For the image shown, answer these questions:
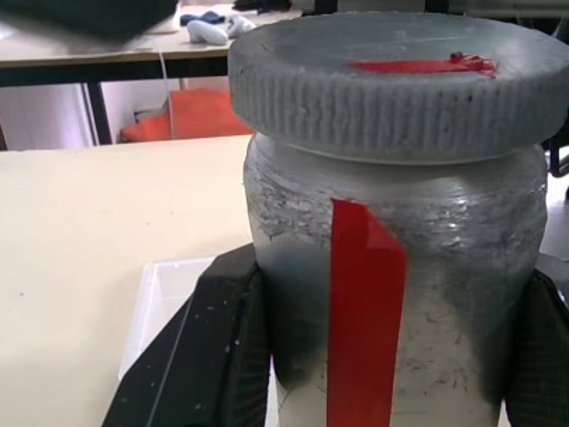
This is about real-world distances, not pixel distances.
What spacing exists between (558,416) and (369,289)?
0.029m

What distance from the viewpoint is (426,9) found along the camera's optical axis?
123 mm

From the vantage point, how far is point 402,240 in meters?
0.067

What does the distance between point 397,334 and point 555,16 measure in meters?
0.080

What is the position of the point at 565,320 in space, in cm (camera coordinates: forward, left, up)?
(6.9, -3.6, -1.4)

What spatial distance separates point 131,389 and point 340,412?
0.030 meters

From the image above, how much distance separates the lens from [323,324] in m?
0.076

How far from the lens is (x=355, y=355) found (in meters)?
0.074

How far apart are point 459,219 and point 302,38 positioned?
33mm

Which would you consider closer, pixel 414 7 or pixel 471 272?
pixel 471 272

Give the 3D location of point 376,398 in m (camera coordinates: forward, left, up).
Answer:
(0.076, -0.013, -0.026)

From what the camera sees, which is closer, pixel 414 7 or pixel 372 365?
pixel 372 365

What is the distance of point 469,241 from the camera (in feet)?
0.220

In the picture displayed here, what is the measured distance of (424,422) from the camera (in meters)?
0.078

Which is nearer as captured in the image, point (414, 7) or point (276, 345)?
point (276, 345)

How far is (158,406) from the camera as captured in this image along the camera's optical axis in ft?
0.208

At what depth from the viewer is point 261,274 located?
0.278ft

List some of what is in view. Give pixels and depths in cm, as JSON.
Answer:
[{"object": "jar", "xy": [399, 393], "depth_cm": 7.6}]
